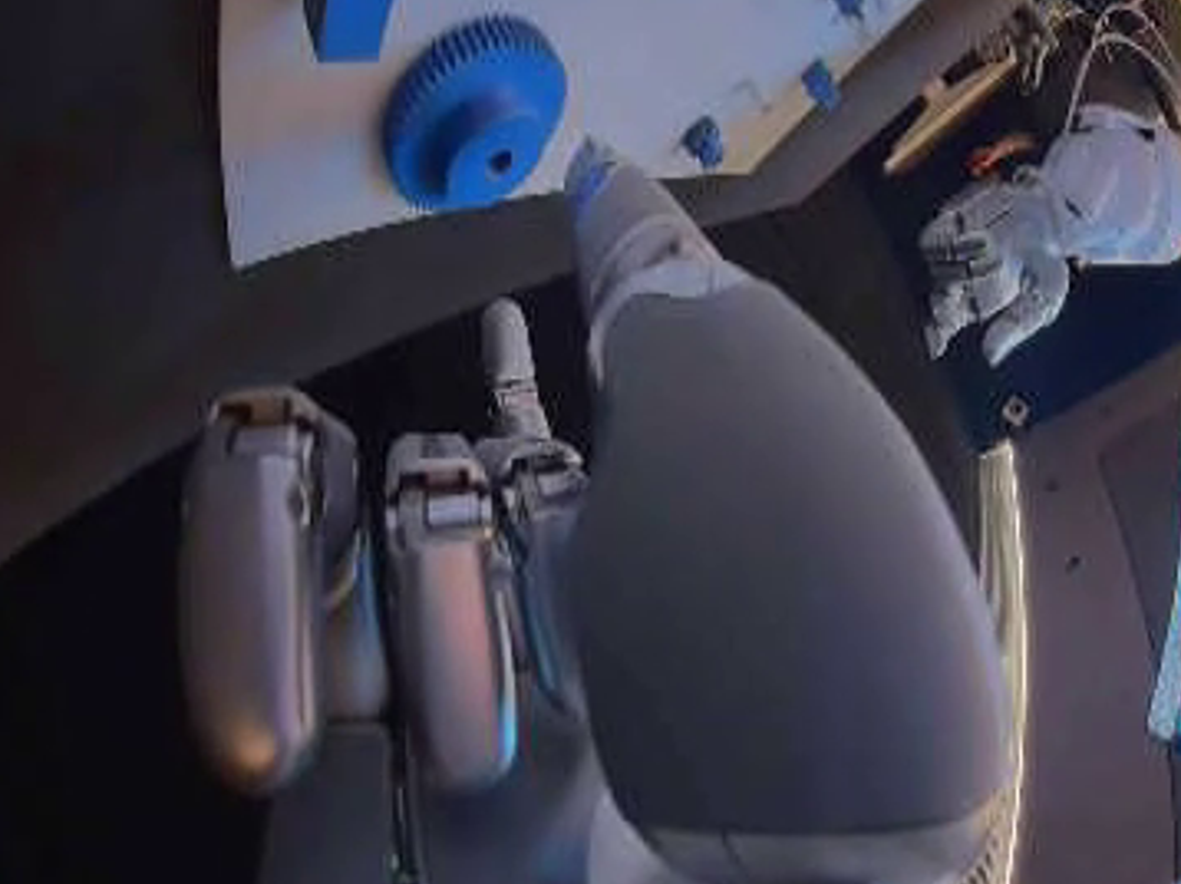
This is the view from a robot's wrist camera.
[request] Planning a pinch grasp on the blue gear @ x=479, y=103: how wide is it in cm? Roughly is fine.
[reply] 6 centimetres
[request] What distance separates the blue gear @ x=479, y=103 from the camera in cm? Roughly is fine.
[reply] 11 centimetres
